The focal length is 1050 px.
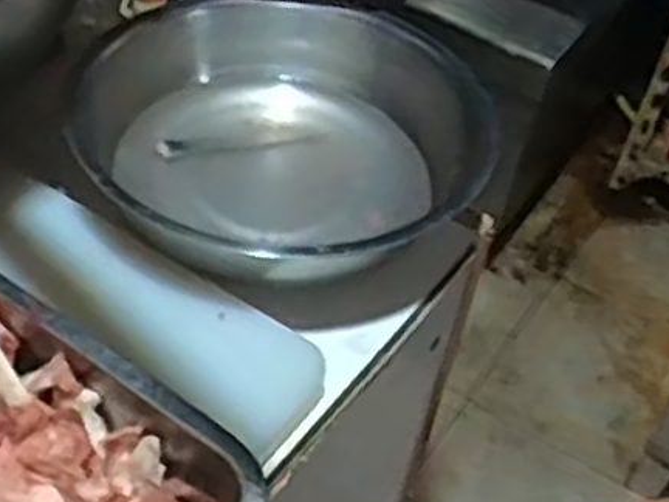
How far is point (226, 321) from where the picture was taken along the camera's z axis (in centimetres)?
64.6

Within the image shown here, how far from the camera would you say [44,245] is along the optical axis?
2.189 feet

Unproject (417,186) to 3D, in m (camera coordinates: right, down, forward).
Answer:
(0.058, -0.046, 0.769)

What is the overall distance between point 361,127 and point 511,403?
2.975 ft

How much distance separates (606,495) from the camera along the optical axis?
1513 millimetres

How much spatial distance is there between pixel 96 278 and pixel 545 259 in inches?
54.17

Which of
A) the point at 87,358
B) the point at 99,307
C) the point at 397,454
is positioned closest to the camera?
the point at 87,358

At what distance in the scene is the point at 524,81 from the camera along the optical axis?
1600 millimetres

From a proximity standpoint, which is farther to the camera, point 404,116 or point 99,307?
point 404,116

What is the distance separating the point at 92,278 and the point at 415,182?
251mm

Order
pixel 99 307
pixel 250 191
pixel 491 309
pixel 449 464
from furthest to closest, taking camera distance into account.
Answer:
pixel 491 309, pixel 449 464, pixel 250 191, pixel 99 307

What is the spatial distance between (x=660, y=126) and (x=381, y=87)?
4.190 feet

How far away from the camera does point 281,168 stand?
0.79 meters

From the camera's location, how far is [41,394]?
550 millimetres

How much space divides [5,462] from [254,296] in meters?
0.23

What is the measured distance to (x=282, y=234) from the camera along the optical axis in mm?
730

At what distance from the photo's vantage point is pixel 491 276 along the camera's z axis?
1.82 metres

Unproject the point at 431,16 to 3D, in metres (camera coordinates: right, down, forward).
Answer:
(0.134, -0.331, 1.503)

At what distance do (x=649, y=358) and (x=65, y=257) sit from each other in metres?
1.30

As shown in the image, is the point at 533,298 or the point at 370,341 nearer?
the point at 370,341

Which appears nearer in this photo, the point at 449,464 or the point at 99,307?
the point at 99,307

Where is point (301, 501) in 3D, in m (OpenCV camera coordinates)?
(-0.034, 0.246, 1.045)

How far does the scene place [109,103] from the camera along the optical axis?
70.6 centimetres
